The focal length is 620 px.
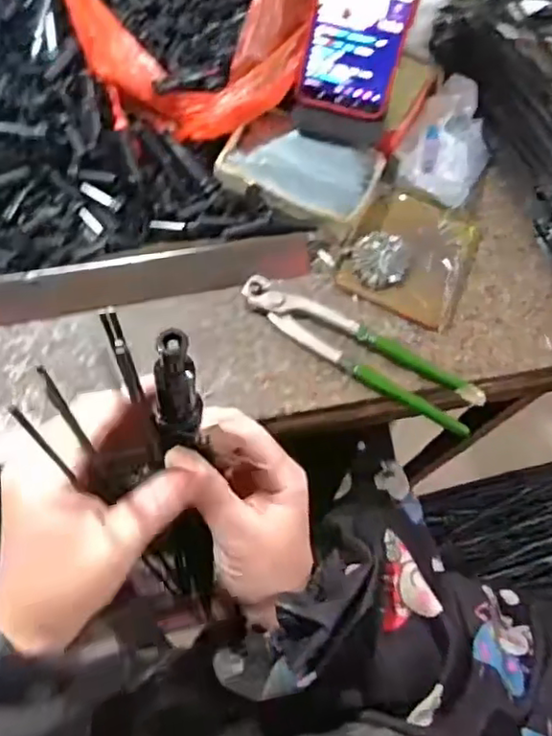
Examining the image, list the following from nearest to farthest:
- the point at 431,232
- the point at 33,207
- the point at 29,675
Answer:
the point at 29,675, the point at 33,207, the point at 431,232

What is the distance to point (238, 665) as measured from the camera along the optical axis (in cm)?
35.2

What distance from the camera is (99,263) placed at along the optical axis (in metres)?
0.488

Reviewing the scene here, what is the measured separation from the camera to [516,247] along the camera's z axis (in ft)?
1.826

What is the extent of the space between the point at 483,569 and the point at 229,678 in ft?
3.138

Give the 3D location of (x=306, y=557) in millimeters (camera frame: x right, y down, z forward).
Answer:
(16, 98, 348)

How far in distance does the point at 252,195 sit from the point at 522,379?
0.903 ft

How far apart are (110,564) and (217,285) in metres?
0.267

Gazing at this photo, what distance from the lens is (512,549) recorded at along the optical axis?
1190mm

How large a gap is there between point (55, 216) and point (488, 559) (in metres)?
1.016

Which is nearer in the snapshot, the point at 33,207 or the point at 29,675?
the point at 29,675

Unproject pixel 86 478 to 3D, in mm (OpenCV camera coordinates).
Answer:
(-87, 49, 295)

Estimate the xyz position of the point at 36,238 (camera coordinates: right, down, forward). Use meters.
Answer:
(-0.189, -0.105, 0.483)

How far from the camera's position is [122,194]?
0.487 meters

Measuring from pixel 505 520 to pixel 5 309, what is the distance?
101.7 centimetres

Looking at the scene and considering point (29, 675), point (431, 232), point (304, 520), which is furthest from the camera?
point (431, 232)

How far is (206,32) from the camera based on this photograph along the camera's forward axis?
48.8 centimetres

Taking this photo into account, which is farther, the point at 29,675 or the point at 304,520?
the point at 304,520

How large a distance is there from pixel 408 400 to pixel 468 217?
0.205 m

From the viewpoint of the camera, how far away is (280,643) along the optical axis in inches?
13.36

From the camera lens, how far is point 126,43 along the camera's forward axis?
470 millimetres

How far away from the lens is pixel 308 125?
1.710ft

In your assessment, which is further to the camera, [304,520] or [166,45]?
[166,45]
